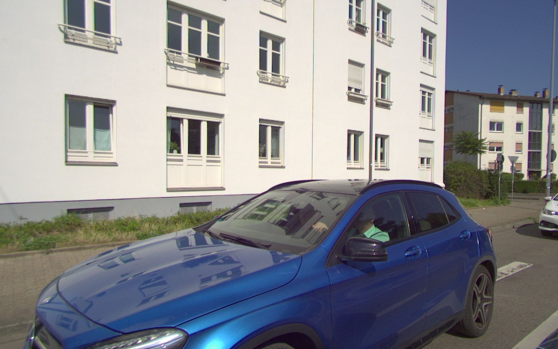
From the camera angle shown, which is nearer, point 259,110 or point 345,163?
point 259,110

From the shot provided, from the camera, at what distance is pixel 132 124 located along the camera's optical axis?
8796mm

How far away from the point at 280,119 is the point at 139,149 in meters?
4.84

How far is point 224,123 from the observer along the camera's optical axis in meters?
10.5

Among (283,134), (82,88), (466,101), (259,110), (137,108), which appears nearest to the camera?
(82,88)

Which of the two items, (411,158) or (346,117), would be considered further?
(411,158)

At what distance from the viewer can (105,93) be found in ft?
27.5

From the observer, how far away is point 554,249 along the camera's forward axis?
7.51 metres

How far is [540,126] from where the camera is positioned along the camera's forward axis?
166 feet

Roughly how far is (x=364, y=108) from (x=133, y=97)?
373 inches

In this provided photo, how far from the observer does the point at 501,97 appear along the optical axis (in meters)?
49.0

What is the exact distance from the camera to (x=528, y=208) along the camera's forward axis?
16706 millimetres

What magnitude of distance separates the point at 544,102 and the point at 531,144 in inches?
255

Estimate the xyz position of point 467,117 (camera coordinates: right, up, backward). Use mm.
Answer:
(28152, 8135, -50822)

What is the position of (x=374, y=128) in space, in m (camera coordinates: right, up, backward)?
(4.22, 1.94, -15.02)

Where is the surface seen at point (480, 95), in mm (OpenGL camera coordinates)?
(28676, 10752, -48323)

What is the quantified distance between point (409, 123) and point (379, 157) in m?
2.73

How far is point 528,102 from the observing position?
49939 mm

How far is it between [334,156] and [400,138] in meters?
4.74

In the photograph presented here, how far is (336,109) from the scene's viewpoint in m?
13.5

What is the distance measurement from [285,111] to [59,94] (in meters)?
6.71

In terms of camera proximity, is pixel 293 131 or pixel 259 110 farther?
pixel 293 131

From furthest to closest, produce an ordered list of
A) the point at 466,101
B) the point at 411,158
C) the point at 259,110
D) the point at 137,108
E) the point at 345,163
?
1. the point at 466,101
2. the point at 411,158
3. the point at 345,163
4. the point at 259,110
5. the point at 137,108
